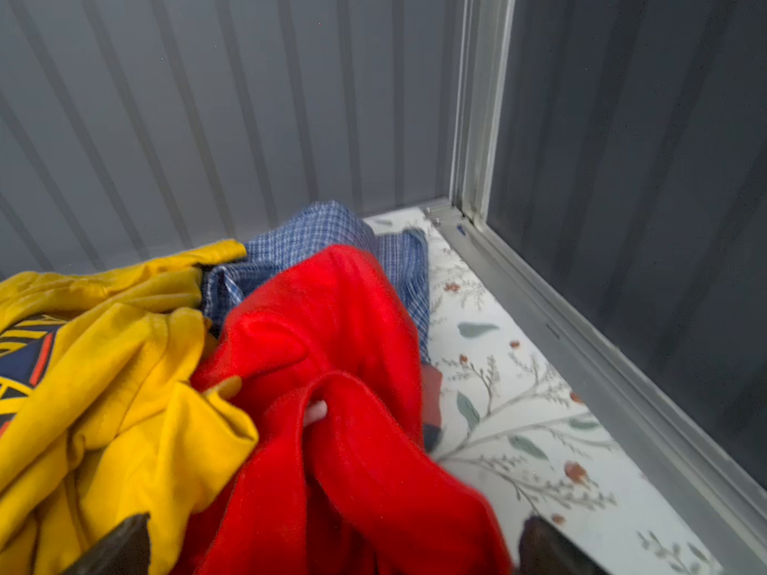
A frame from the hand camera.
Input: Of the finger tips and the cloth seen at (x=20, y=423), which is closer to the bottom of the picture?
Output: The finger tips are closer to the bottom edge than the cloth seen at (x=20, y=423).
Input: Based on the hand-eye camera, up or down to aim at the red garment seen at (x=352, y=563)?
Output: Down in the wrist-cam view.
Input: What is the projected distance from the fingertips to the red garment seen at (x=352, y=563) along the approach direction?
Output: Approx. 19mm.
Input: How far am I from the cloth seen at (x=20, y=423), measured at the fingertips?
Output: About 104mm straight-line.
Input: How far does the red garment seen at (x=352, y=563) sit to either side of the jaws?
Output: 7mm to the right to line up with the red garment seen at (x=352, y=563).
